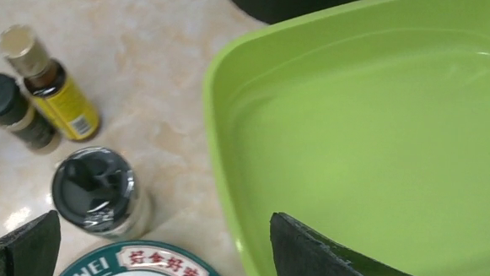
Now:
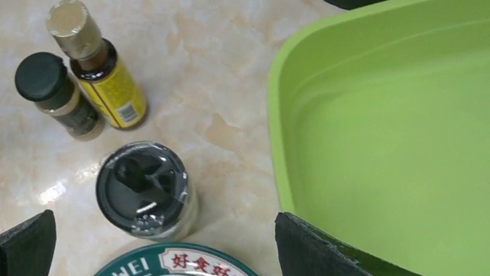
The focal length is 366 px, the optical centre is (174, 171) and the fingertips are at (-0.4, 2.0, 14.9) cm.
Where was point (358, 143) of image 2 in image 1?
[290, 140]
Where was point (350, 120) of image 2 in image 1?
[282, 121]
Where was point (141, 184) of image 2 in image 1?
[90, 183]
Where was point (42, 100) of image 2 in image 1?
out of view
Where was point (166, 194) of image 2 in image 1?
[114, 191]
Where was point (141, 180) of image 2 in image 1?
[90, 180]
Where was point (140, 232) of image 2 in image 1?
[93, 228]
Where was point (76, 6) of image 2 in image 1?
[24, 30]
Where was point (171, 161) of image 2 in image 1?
[117, 162]
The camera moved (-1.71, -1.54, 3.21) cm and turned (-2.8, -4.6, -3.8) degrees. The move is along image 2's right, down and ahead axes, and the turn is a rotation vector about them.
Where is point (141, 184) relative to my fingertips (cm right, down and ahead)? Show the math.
Match in image 1: (90, 183)
Lens distortion: small
Corrected for the turn = (90, 183) rotated by (2.8, 4.6, 3.8) degrees = (120, 161)
Disparity in y = 161 − 184 = -23 px
Pixels from centre = 161 − 171 = -10 px
Depth = (focal length × move down − pixels from centre × move ahead) / disparity = (366 × (-1.54) − (-10) × 3.21) / (-23) = (-563.64 − (-32.1)) / (-23) = -531.54 / (-23) = 23.1 cm
Right of the camera = (x − centre x) × depth / focal length = (141 − 174) × 23.1 / 366 = -2.1 cm
Down from the camera = (y − centre y) × depth / focal length = (184 − 171) × 23.1 / 366 = 0.8 cm
Offset = (right, down, depth) − fingertips = (-2.1, 0.8, 23.1) − (-0.4, 2.0, 14.9) = (-1.7, -1.2, 8.2) cm
Is that point where the fingertips would close? no
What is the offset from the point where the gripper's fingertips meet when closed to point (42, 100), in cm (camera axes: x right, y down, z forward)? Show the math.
Match in image 1: out of view, so can't triangulate
Depth by eye ≈ 27.3 cm
Right of the camera = (x − centre x) × depth / focal length = (42 − 174) × 27.3 / 366 = -9.8 cm
Down from the camera = (y − centre y) × depth / focal length = (100 − 171) × 27.3 / 366 = -5.3 cm
Offset = (right, down, depth) − fingertips = (-9.8, -5.3, 27.3) − (-0.4, 2.0, 14.9) = (-9.4, -7.3, 12.4) cm
Is that point where the fingertips would close? no
